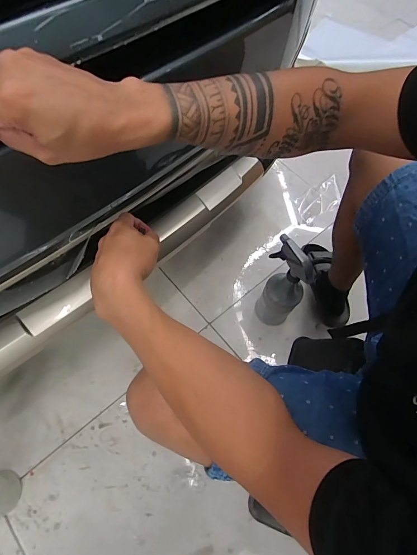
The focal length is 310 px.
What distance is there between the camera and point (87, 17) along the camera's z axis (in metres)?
0.264

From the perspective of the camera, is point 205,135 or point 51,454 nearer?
point 205,135

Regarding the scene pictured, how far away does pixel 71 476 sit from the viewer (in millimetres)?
704

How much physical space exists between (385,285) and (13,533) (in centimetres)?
89.9

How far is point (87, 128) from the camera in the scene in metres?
0.225

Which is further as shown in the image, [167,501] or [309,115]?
[167,501]

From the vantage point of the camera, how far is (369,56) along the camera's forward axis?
4.737 feet

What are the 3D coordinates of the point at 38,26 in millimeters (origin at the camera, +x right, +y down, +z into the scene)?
(-133, -197, 246)

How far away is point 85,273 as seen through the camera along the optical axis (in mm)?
562

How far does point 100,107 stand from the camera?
22.6cm

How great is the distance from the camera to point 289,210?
1.114 metres

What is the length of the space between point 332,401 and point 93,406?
1.971 ft

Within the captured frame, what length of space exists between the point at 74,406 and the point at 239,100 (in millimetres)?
763

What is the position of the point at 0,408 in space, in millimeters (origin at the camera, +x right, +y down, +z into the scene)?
(-494, 313, 749)

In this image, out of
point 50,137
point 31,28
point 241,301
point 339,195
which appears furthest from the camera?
point 339,195

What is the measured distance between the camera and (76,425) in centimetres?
75.0

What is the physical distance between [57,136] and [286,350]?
0.767 meters

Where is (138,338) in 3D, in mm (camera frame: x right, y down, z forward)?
(-61, 54, 277)

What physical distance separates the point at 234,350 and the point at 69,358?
1.384 ft

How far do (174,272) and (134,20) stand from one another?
2.237ft

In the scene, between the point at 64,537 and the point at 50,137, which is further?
the point at 64,537

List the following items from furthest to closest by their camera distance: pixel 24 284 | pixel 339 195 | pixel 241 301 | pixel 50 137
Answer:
pixel 339 195, pixel 241 301, pixel 24 284, pixel 50 137

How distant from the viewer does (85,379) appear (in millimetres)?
776
